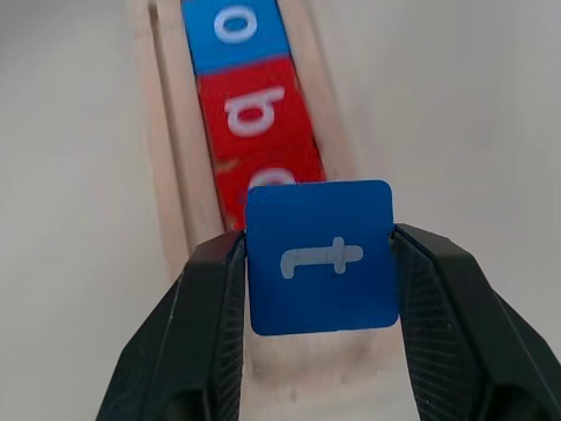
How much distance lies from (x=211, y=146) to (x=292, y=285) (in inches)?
2.62

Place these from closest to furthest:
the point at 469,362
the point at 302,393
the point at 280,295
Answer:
the point at 469,362, the point at 280,295, the point at 302,393

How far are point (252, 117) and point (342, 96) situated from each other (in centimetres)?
3.1

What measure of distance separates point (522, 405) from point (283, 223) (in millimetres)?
56

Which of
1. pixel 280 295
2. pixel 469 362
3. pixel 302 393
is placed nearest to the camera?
pixel 469 362

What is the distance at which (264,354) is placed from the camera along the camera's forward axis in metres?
0.132

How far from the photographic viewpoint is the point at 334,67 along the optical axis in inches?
6.10

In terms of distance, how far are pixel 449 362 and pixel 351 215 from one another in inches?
1.57

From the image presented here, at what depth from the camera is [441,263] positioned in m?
0.073

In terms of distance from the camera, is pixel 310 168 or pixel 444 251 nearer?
pixel 444 251

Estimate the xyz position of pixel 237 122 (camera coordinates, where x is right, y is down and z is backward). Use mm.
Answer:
(-14, -28, -148)

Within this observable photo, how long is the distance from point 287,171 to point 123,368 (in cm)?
8.9

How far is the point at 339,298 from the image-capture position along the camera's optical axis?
0.096 m

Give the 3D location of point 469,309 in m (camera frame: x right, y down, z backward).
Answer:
(0.027, 0.014, -0.065)

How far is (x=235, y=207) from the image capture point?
0.459ft

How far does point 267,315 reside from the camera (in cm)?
9.6

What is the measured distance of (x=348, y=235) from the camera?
0.098 m

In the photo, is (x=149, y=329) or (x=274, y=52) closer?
(x=149, y=329)

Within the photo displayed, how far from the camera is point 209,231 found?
0.466ft

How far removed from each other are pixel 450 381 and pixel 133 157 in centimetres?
12.3

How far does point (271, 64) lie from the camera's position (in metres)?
0.152

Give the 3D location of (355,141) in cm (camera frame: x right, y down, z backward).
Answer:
(2.4, -2.2, -14.7)

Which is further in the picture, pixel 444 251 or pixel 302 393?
pixel 302 393
